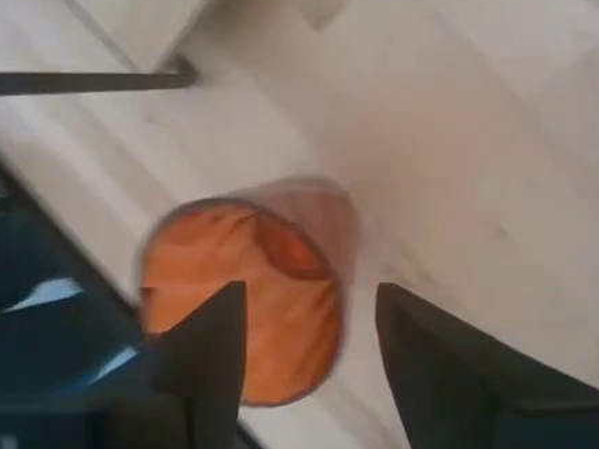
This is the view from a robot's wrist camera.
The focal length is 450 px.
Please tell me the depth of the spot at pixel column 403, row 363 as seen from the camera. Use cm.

approximately 8.7 centimeters

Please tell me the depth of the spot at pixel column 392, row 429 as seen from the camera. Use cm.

approximately 29.8 centimeters

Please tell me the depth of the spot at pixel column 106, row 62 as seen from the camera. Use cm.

approximately 28.1 centimeters

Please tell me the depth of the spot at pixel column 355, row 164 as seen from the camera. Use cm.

approximately 25.7 centimeters

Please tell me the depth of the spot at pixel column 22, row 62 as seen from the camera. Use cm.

approximately 30.0 centimeters

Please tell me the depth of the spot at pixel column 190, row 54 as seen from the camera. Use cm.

approximately 26.5 centimeters

